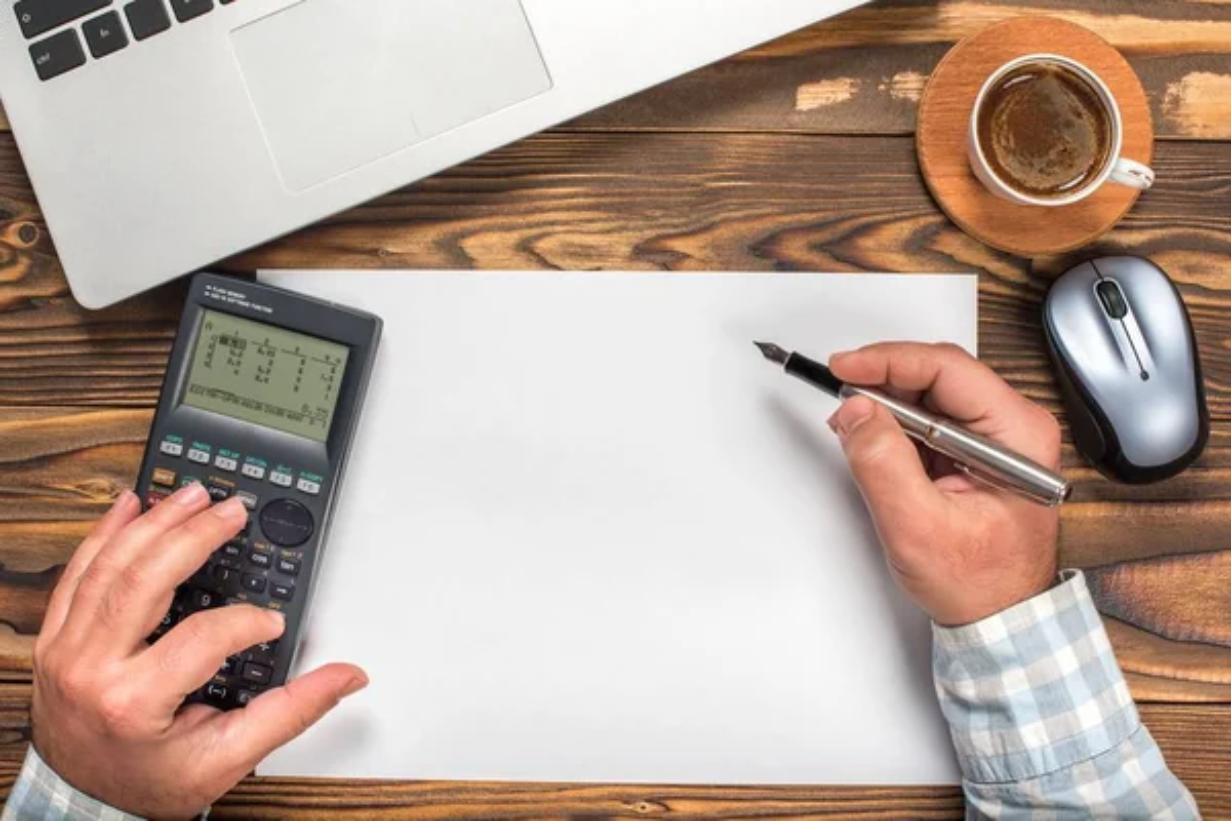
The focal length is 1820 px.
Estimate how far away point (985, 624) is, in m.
0.722
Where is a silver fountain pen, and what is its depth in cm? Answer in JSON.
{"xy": [938, 434], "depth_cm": 70.7}
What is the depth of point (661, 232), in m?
0.759
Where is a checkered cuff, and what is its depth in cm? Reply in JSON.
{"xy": [1033, 686], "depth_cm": 72.7}
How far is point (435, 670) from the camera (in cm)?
75.5
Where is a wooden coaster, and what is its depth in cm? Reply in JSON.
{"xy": [957, 122], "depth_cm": 74.7}
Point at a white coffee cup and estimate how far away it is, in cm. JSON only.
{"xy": [1110, 165], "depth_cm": 71.8}
